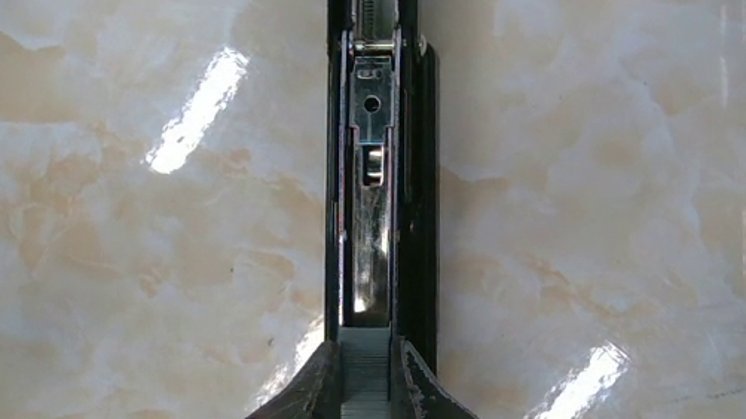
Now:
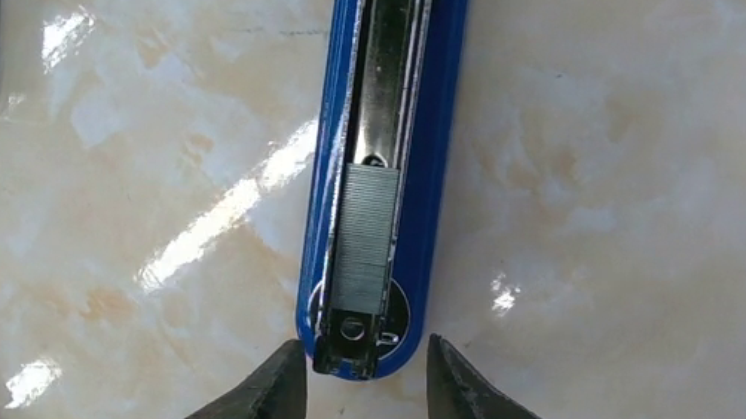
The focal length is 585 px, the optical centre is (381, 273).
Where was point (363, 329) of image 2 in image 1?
moved
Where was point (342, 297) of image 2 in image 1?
moved
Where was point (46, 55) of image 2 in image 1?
out of view
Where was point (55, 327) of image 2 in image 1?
out of view
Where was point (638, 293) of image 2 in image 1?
out of view
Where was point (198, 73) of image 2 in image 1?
out of view
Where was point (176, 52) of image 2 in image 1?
out of view
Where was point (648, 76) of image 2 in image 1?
out of view
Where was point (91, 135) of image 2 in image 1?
out of view
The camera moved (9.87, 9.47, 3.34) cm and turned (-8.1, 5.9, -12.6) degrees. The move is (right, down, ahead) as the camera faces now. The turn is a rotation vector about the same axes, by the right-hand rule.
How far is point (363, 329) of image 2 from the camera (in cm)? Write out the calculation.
Same point in image 1: it moved, so can't triangulate
Estimated depth ≈ 14.3 cm
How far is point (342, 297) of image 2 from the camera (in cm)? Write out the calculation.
Same point in image 1: it moved, so can't triangulate
Estimated depth ≈ 14.1 cm
